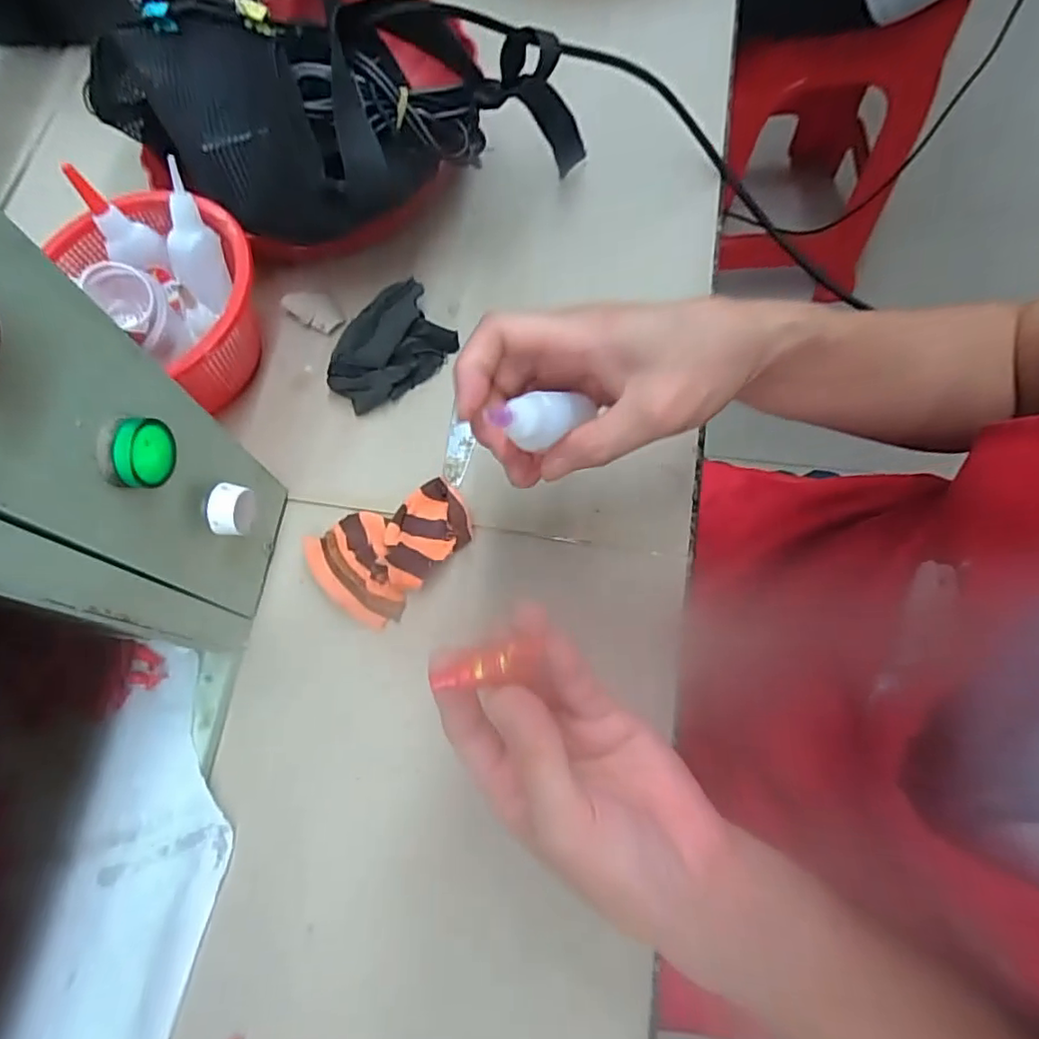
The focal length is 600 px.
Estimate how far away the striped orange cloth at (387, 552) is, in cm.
35.4
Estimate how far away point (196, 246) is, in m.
0.36
